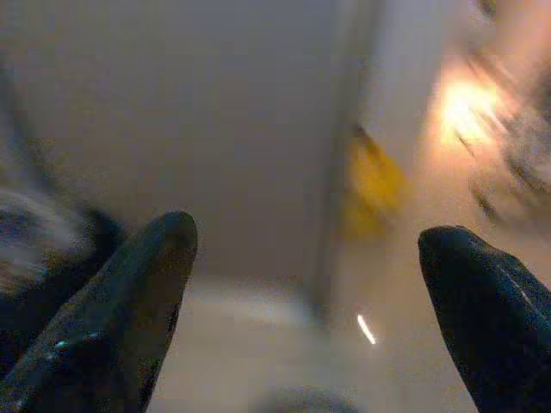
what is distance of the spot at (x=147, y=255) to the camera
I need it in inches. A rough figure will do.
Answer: Estimated at 3 inches.
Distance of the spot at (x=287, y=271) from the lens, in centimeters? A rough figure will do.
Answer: 82 centimeters.
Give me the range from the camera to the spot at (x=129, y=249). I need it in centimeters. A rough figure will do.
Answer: Close to 8 centimeters.
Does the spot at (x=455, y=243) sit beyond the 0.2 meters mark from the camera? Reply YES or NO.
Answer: NO
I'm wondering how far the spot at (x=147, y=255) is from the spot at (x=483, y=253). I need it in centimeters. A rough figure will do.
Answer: roughly 7 centimeters
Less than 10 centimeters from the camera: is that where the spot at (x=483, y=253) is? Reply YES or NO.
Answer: YES
